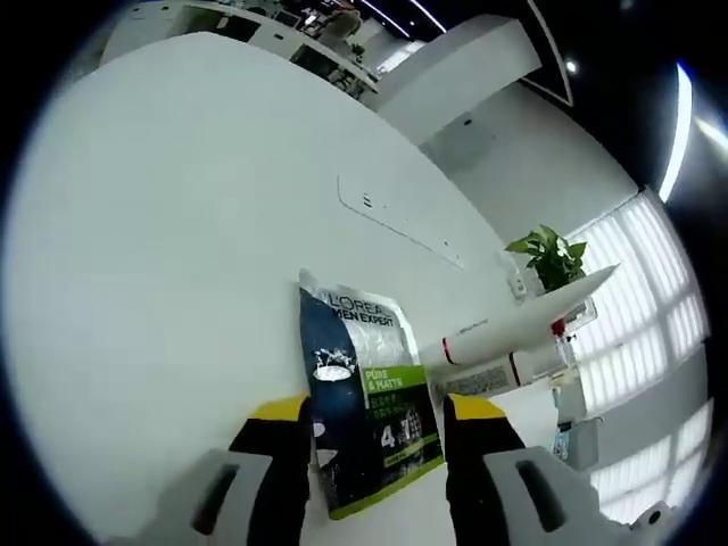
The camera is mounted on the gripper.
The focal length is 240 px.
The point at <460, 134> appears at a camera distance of 266.8cm.
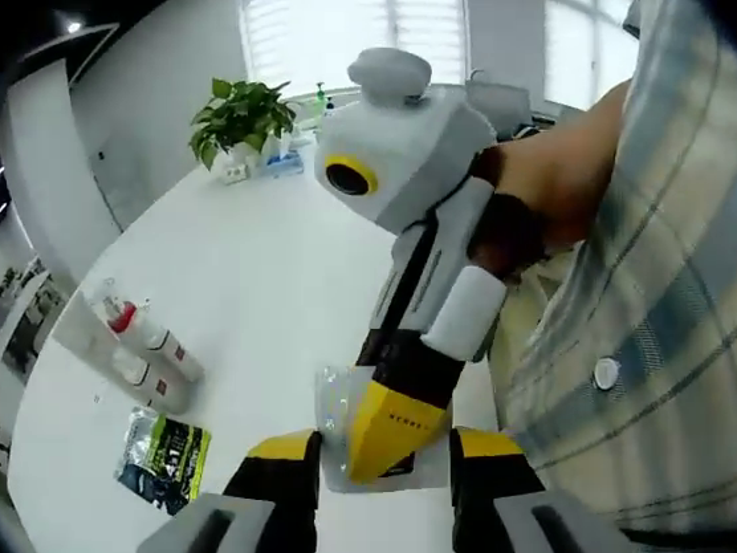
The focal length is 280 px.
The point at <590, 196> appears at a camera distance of 9.8cm.
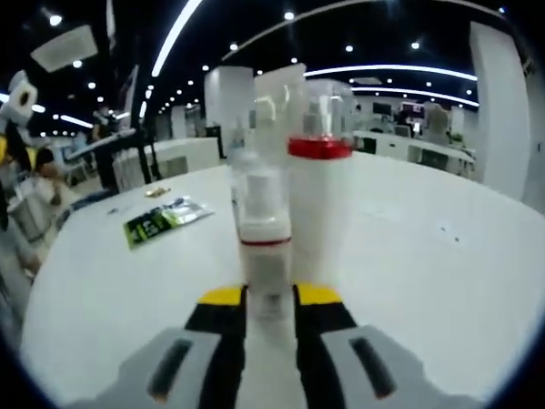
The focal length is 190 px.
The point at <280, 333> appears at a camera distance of 12.6cm.
